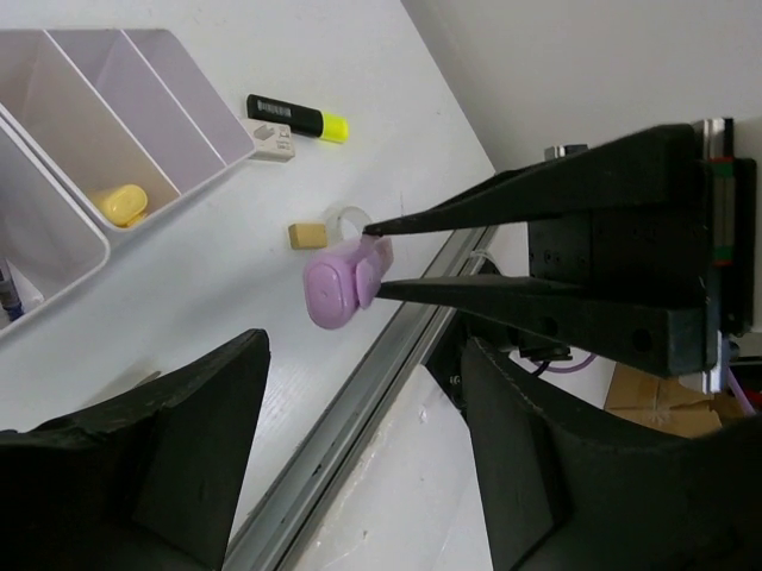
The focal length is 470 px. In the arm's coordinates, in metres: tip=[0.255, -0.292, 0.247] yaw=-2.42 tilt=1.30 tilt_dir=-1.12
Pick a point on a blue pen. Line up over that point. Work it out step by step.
Blue pen: at (8, 296)
Spot straight below the gripper: (134, 389)
Gap right in the picture: about -0.081 m
Gap up in the picture: about 0.040 m
Picture right, in the arm's axes = (cos(yaw), sin(yaw)) = (cos(-2.42), sin(-2.42)) = (-0.751, -0.661)
Picture up, in the arm's axes = (-sin(yaw), cos(yaw)) = (0.661, -0.751)
Move = gap right * picture right + gap up * picture up = -0.081 * (-0.751, -0.661) + 0.040 * (0.661, -0.751) = (0.087, 0.024) m
Target = tip + move = (0.255, -0.292) + (0.087, 0.024) = (0.342, -0.268) m
Length of the move = sqrt(0.087^2 + 0.024^2) = 0.090 m
Lined up already (within 0.02 m)? 0.090 >= 0.02, so no
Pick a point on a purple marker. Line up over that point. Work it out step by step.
Purple marker: at (345, 273)
Spot straight below the gripper: (134, 389)
Gap right in the picture: about -0.016 m, after correcting for the viewing angle (in raw pixels, the point is right of the landing spot)
Gap up in the picture: about 0.017 m
Picture right, in the arm's axes = (cos(yaw), sin(yaw)) = (cos(-2.42), sin(-2.42)) = (-0.751, -0.661)
Picture up, in the arm's axes = (-sin(yaw), cos(yaw)) = (0.661, -0.751)
Move = gap right * picture right + gap up * picture up = -0.016 * (-0.751, -0.661) + 0.017 * (0.661, -0.751) = (0.023, -0.002) m
Target = tip + move = (0.255, -0.292) + (0.023, -0.002) = (0.278, -0.294) m
Length of the move = sqrt(0.023^2 + (-0.002)^2) = 0.023 m
Lined up already (within 0.02 m)? 0.023 >= 0.02, so no
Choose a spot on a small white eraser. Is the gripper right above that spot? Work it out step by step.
Small white eraser: at (274, 145)
Spot straight below the gripper: (134, 389)
Gap right in the picture: about 0.074 m
Gap up in the picture: about 0.214 m
Picture right, in the arm's axes = (cos(yaw), sin(yaw)) = (cos(-2.42), sin(-2.42)) = (-0.751, -0.661)
Picture up, in the arm's axes = (-sin(yaw), cos(yaw)) = (0.661, -0.751)
Move = gap right * picture right + gap up * picture up = 0.074 * (-0.751, -0.661) + 0.214 * (0.661, -0.751) = (0.086, -0.210) m
Target = tip + move = (0.255, -0.292) + (0.086, -0.210) = (0.341, -0.502) m
Length of the move = sqrt(0.086^2 + (-0.210)^2) = 0.227 m
Lined up (within 0.02 m)? 0.227 >= 0.02, so no
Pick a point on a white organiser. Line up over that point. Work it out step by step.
White organiser: at (93, 121)
Spot straight below the gripper: (134, 389)
Gap right in the picture: about -0.070 m
Gap up in the picture: about 0.115 m
Picture right, in the arm's axes = (cos(yaw), sin(yaw)) = (cos(-2.42), sin(-2.42)) = (-0.751, -0.661)
Picture up, in the arm's axes = (-sin(yaw), cos(yaw)) = (0.661, -0.751)
Move = gap right * picture right + gap up * picture up = -0.070 * (-0.751, -0.661) + 0.115 * (0.661, -0.751) = (0.129, -0.040) m
Target = tip + move = (0.255, -0.292) + (0.129, -0.040) = (0.384, -0.332) m
Length of the move = sqrt(0.129^2 + (-0.040)^2) = 0.135 m
Lined up already (within 0.02 m)? 0.135 >= 0.02, so no
